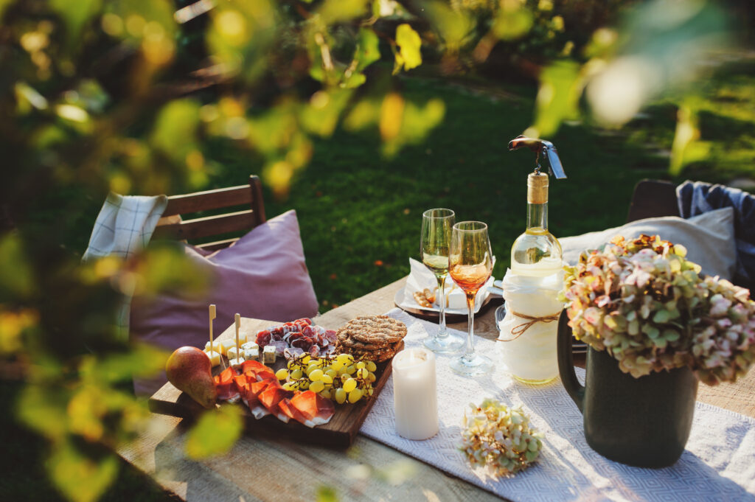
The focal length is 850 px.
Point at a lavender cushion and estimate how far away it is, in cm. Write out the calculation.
Position in the image: (232, 290)
Endpoints: (131, 338), (304, 251)
Size in pixels = √((304 − 131)² + (338 − 251)²) = 194 px
Actual size ≈ 41.2 cm
Depth = focal length × actual size / size in pixels = 850 × 41.2 / 194 = 180.5 cm
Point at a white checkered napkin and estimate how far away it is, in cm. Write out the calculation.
Position in the image: (124, 236)
Endpoints: (119, 335), (131, 196)
Size in pixels = √((131 − 119)² + (335 − 196)²) = 140 px
Actual size ≈ 28.1 cm
Depth = focal length × actual size / size in pixels = 850 × 28.1 / 140 = 170.6 cm
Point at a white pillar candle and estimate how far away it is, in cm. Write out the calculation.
Position in the image: (415, 394)
Endpoints: (413, 349), (416, 439)
Size in pixels = √((416 − 413)² + (439 − 349)²) = 90 px
Actual size ≈ 12.0 cm
Depth = focal length × actual size / size in pixels = 850 × 12.0 / 90 = 113.3 cm
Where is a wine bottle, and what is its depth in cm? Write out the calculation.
Position in the image: (536, 234)
Endpoints: (535, 276), (538, 172)
Size in pixels = √((538 − 535)² + (276 − 172)²) = 104 px
Actual size ≈ 15.1 cm
Depth = focal length × actual size / size in pixels = 850 × 15.1 / 104 = 123.4 cm
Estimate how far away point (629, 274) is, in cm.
100.6
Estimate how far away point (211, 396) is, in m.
1.19
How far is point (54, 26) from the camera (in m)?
0.62
